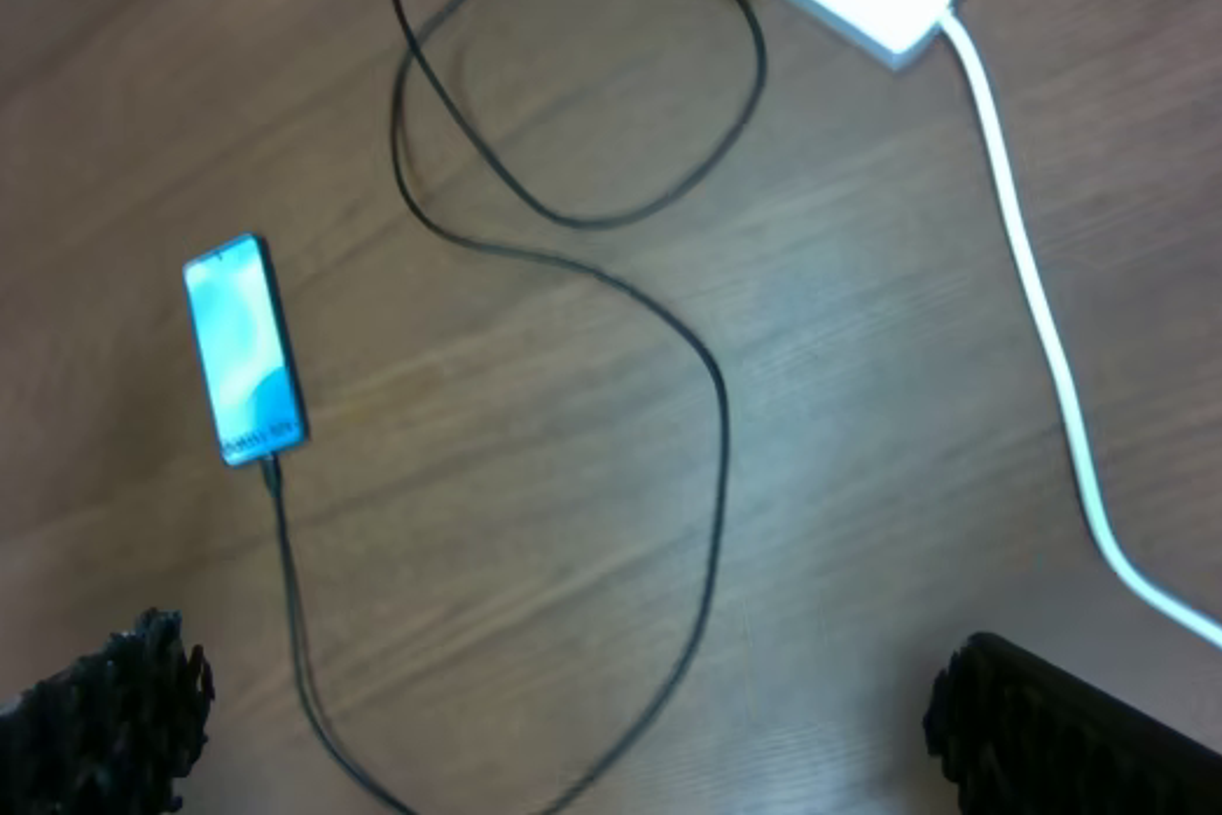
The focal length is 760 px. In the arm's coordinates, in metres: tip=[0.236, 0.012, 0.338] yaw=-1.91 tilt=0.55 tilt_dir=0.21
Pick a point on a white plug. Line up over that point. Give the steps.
White plug: at (882, 8)
Going straight down, the gripper lands at: (779, 476)
Offset right in the image ~ 0.055 m
Offset up in the image ~ 0.250 m
Image right, in the arm's axes = (cos(yaw), sin(yaw)) = (cos(-1.91), sin(-1.91)) = (-0.333, -0.943)
Image up, in the arm's axes = (-sin(yaw), cos(yaw)) = (0.943, -0.333)
Move = offset right * image right + offset up * image up = 0.055 * (-0.333, -0.943) + 0.250 * (0.943, -0.333) = (0.217, -0.135) m
Target = tip + move = (0.236, 0.012) + (0.217, -0.135) = (0.453, -0.123) m
Distance to move = sqrt(0.217**2 + (-0.135)**2) = 0.256 m
Lined up before moving (within 0.02 m)? 0.256 >= 0.02, so no
